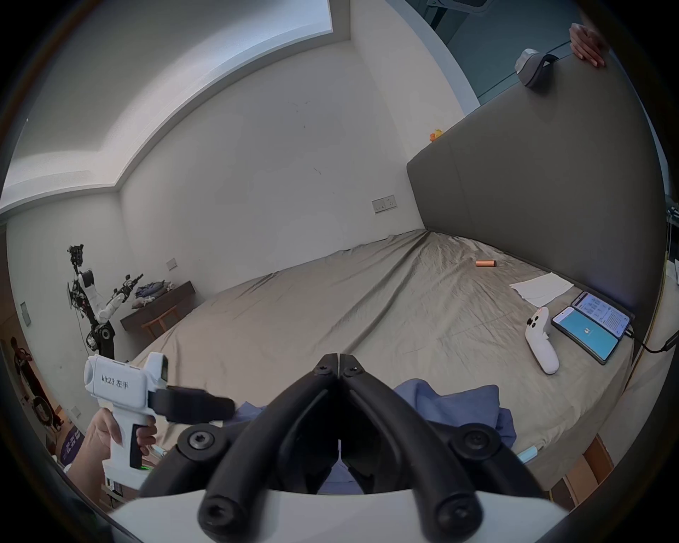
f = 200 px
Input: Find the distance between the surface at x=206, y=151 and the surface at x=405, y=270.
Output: approx 1.886 metres
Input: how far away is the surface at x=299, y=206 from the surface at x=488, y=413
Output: It's about 1.544 metres.
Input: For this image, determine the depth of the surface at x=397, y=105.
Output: Somewhere near 1.039 metres.
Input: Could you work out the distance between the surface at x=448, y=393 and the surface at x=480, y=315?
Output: Roughly 0.209 metres.
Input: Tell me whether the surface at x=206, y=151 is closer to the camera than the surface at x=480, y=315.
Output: no
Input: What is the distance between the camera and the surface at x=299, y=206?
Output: Around 1.461 metres.
